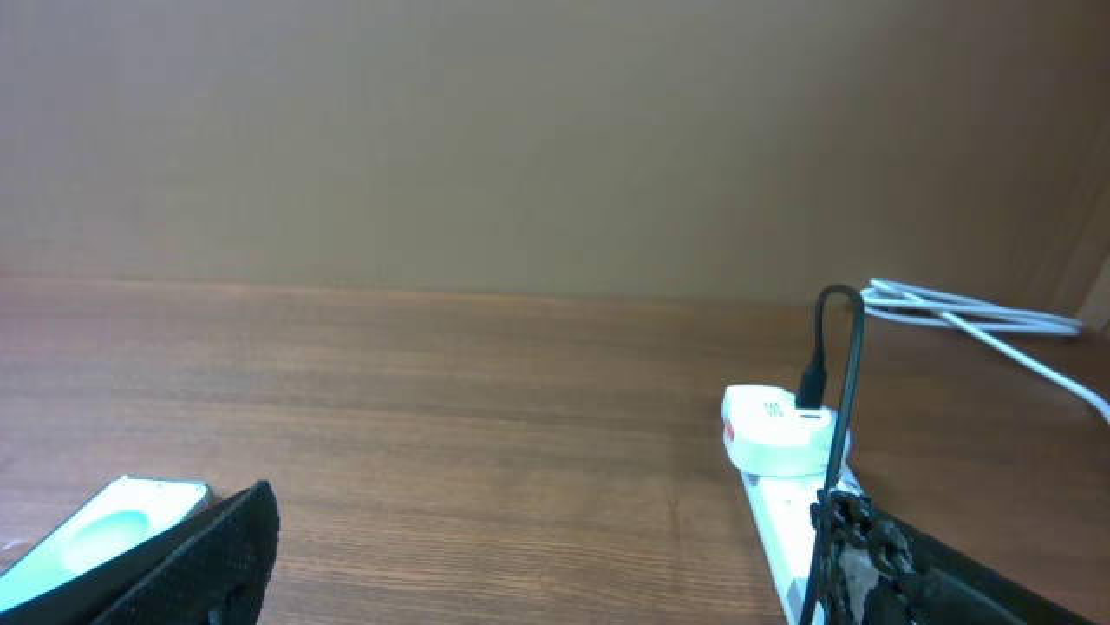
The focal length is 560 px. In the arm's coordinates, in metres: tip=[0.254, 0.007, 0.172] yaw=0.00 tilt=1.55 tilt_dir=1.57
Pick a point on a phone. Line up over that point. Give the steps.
Phone: at (136, 506)
Going straight down, the gripper lands: below the image
Offset right in the image ≈ -0.245 m
Offset up in the image ≈ 0.179 m
Image right, in the arm's axes = (cos(yaw), sin(yaw)) = (cos(0.00), sin(0.00)) = (1.000, 0.000)
Image up, in the arm's axes = (-sin(yaw), cos(yaw)) = (0.000, 1.000)
Move = offset right × image right + offset up × image up = -0.245 × (1.000, 0.000) + 0.179 × (0.000, 1.000) = (-0.245, 0.179) m
Target = tip + move = (0.254, 0.007) + (-0.245, 0.179) = (0.009, 0.186) m
Distance to move = √((-0.245)² + 0.179²) = 0.303 m
Lined up before the move (within 0.02 m)? 0.303 ≥ 0.02, so no
